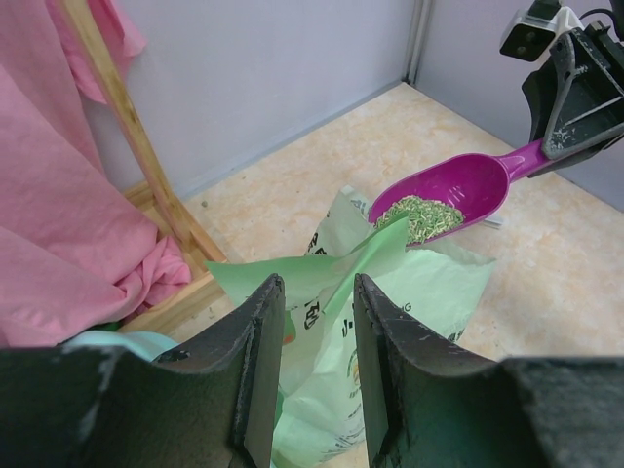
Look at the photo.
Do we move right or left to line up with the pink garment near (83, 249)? left
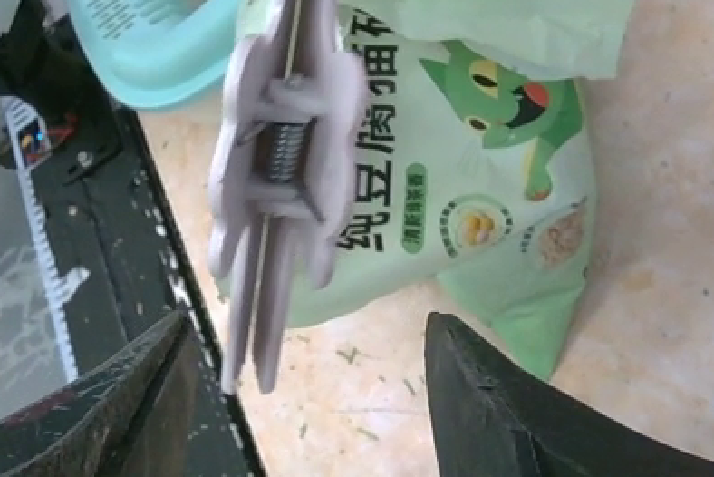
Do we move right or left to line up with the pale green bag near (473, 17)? right
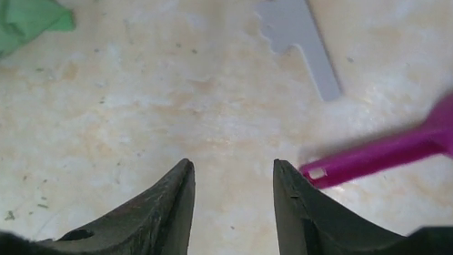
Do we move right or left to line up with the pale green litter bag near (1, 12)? left
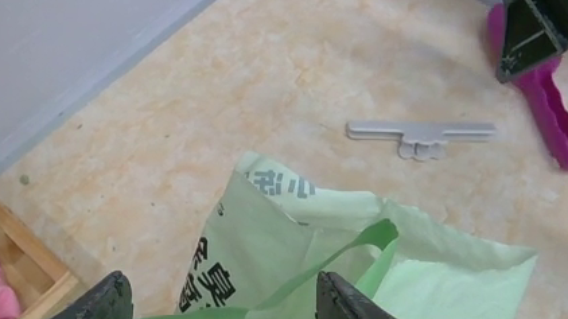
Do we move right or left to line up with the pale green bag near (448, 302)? right
